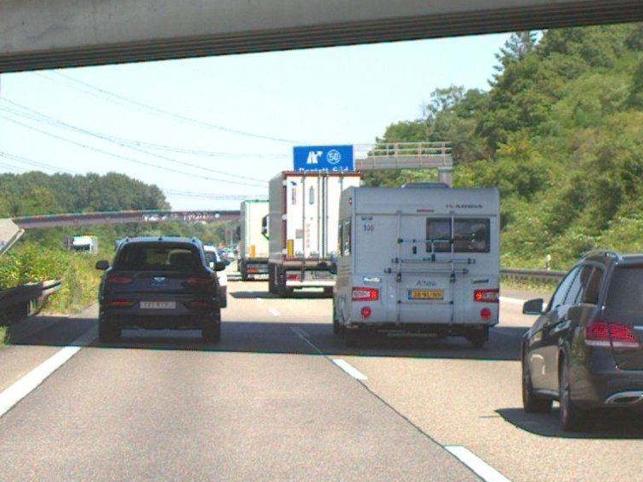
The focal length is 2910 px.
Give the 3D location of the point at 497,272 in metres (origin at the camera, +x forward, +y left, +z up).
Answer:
(42.62, -2.57, -0.46)

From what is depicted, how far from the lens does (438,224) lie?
4277 cm

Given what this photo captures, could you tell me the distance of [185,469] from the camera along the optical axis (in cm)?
1987

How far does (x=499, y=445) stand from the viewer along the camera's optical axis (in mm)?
22654

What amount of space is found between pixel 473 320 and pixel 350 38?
1112 cm

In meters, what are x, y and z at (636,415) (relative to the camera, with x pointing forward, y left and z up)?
(21.95, -2.37, -1.30)

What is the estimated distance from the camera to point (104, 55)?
175 ft

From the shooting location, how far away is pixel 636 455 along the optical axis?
71.3 feet

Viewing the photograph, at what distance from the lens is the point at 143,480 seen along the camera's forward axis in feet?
62.5

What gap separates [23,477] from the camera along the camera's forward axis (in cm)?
1921

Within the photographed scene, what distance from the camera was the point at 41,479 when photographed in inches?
749

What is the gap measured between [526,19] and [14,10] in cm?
844

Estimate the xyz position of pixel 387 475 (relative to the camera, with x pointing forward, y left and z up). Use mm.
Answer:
(19563, -443, -1565)

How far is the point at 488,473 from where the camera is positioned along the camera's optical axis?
65.4 feet
